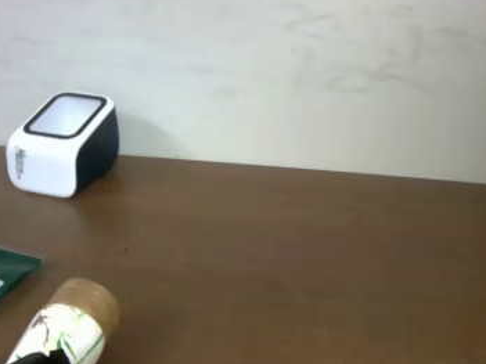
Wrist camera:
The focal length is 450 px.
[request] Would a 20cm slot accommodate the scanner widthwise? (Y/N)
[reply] Y
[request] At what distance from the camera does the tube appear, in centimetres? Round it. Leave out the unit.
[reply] 27
